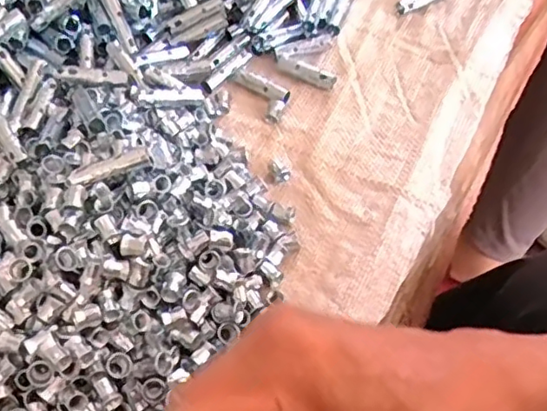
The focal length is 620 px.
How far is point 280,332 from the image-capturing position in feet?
0.682

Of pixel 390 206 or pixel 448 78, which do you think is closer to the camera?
pixel 390 206

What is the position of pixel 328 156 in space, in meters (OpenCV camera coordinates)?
(0.035, -0.031, 0.395)

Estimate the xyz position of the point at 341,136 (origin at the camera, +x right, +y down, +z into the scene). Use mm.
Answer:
(44, -44, 404)

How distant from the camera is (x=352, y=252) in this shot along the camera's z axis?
353 mm

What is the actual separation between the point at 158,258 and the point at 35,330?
0.068 metres

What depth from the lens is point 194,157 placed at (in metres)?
0.364

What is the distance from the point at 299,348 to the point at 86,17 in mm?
301

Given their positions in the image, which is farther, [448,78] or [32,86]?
[448,78]

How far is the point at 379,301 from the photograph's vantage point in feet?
1.118

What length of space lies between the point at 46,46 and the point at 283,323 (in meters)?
0.290

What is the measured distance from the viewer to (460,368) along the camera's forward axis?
8.54 inches

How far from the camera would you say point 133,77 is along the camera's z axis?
0.398 meters

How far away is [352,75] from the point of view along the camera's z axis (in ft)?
1.425

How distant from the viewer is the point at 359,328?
0.713 ft

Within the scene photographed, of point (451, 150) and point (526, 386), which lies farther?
point (451, 150)

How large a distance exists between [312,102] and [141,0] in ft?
0.448

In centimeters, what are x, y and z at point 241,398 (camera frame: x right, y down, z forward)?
(-1.1, 6.4, 20.5)

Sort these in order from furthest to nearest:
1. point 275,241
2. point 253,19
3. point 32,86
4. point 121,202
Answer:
point 253,19 > point 32,86 > point 275,241 > point 121,202

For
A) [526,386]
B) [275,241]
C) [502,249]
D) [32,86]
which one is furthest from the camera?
[502,249]

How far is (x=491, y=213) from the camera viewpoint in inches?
29.81

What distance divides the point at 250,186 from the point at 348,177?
63 millimetres

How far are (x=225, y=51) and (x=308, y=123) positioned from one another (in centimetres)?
8.1
